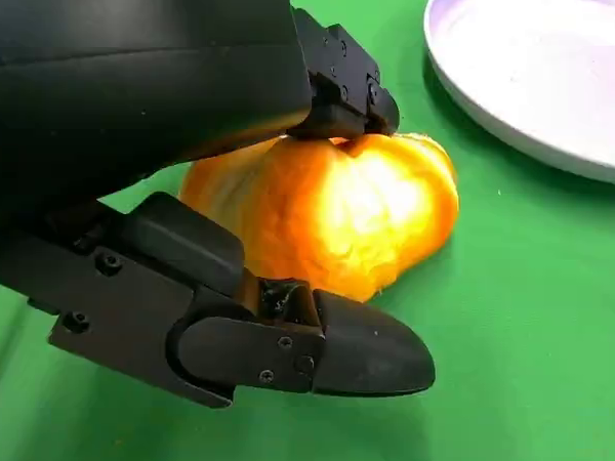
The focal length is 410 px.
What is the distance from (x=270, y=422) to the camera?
13.2cm

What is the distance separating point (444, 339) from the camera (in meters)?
0.145

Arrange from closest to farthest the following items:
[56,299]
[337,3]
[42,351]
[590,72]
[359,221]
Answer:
[56,299] → [359,221] → [42,351] → [590,72] → [337,3]

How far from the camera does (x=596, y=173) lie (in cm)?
16.2

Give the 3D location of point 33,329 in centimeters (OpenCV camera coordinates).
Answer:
(-10.1, 3.7, 15.0)

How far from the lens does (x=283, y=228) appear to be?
122mm

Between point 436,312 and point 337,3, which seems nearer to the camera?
point 436,312

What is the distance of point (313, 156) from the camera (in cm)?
12.5

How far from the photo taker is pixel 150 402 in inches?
5.35

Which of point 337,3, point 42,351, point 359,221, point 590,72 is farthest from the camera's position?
point 337,3

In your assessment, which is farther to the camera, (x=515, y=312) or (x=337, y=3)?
(x=337, y=3)

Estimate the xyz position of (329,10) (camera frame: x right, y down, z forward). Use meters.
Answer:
(0.014, -0.142, 0.257)

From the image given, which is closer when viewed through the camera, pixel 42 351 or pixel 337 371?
pixel 337 371

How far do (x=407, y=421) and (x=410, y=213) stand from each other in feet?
0.224

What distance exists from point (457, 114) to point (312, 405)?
0.158 m

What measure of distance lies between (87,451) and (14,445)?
0.024 m

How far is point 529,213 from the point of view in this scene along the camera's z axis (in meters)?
0.172

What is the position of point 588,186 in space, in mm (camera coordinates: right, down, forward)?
(129, -20, 179)

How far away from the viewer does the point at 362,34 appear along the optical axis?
0.800ft

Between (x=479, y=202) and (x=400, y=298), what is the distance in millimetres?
60

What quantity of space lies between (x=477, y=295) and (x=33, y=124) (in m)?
0.148

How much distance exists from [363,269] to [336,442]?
0.185ft

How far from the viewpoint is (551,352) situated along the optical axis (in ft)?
0.463
